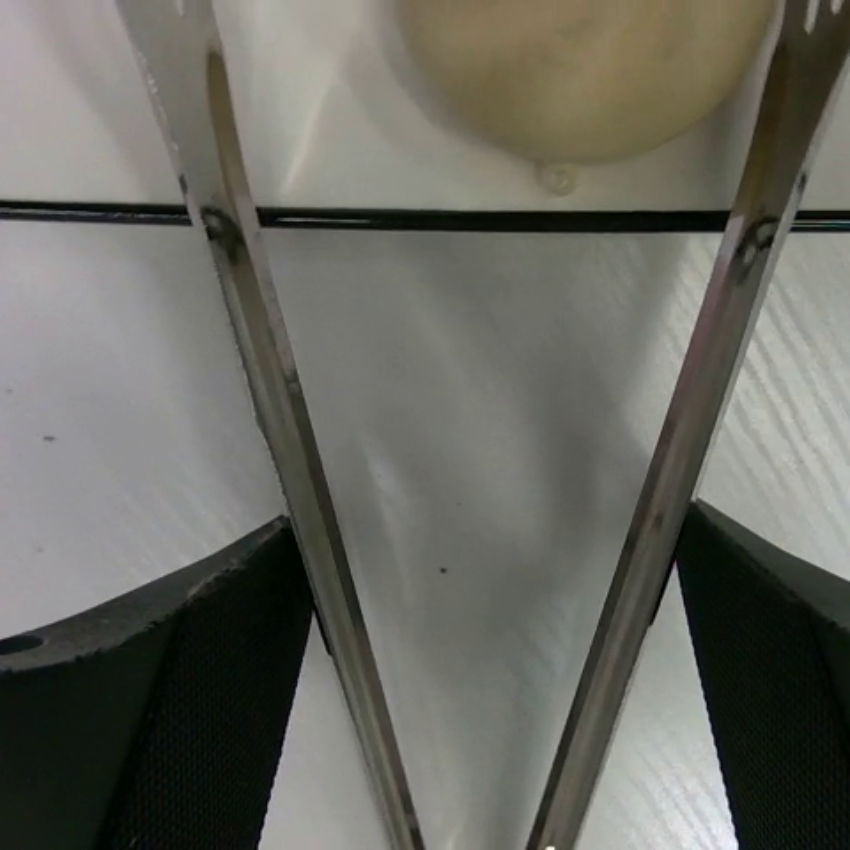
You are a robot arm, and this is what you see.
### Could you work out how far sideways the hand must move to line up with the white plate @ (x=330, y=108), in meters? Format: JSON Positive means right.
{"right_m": -0.030}

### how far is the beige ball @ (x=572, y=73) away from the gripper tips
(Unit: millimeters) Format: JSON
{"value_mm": 87}

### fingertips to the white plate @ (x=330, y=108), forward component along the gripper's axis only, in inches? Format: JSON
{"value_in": 1.8}

